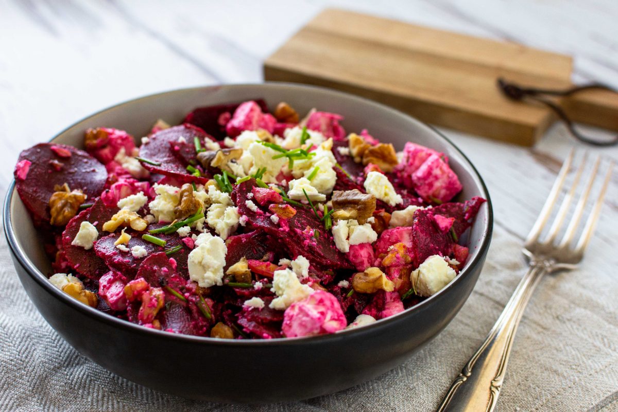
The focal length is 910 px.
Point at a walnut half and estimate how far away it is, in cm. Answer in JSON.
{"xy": [64, 204], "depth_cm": 36.3}
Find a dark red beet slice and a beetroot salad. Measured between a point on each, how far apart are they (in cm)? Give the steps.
Dark red beet slice: at (293, 231), depth ~ 33.6 cm
Beetroot salad: at (247, 222), depth ~ 34.2 cm
Offset across the image ~ 1.7 cm
Depth offset = 34.2 - 33.6 = 0.6 cm
Total distance = sqrt(offset across the image**2 + depth offset**2) = sqrt(1.7**2 + 0.6**2) = 1.8 cm
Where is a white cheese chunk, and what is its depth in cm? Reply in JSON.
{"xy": [207, 260], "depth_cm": 32.5}
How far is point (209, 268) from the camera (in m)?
0.326
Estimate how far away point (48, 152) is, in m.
0.382
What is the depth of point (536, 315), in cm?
39.1
